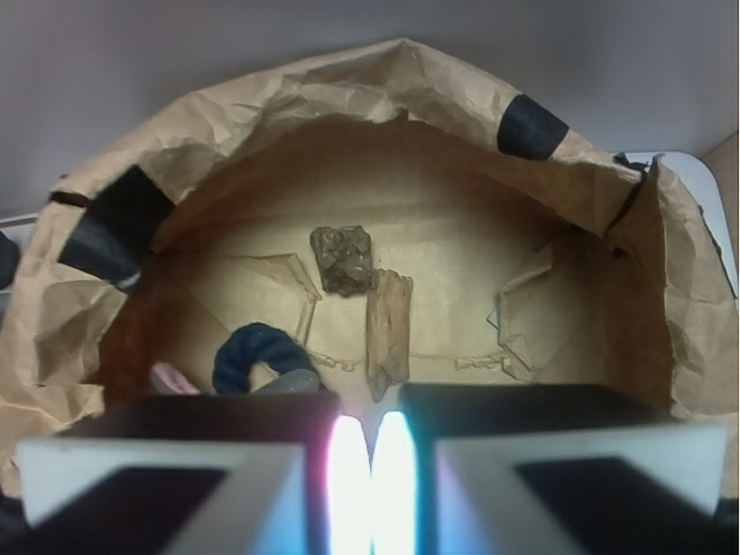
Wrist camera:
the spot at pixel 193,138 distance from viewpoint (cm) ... 12
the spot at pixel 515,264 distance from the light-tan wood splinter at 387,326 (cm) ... 8
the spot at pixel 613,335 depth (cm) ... 19
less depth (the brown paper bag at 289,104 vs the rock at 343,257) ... brown paper bag
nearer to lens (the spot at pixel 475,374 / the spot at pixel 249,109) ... spot at pixel 249,109
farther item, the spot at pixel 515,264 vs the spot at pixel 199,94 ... spot at pixel 515,264
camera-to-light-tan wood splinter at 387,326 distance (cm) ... 20
